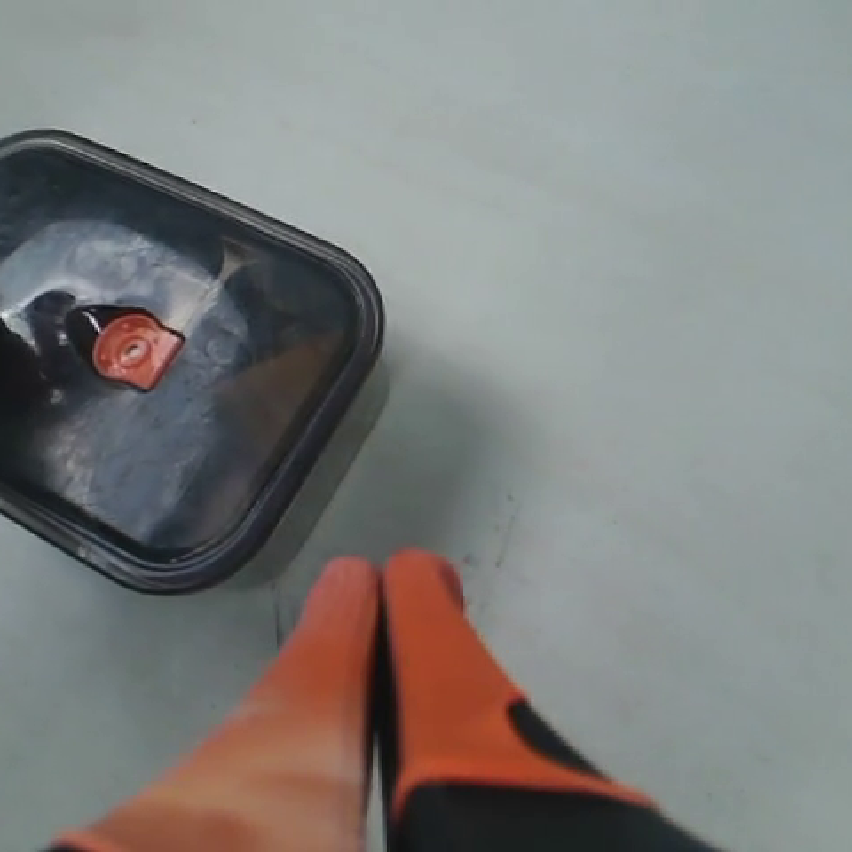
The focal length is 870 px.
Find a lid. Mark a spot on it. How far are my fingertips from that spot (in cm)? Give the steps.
Where the fingertips would meet: at (385, 619), depth ≈ 12.0 cm
Lid: at (126, 355), depth ≈ 35.6 cm
Ahead = object depth − fingertip depth = 35.6 − 12.0 = 23.6 cm
Right of the fingertips ≈ -10.6 cm
Down from the fingertips ≈ -4.5 cm
Distance = √(ahead² + right² + down²) = √(23.6² + (-10.6)² + (-4.5)²) = 26.3 cm
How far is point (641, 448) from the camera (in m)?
0.363
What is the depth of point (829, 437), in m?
0.348
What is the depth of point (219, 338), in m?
0.352
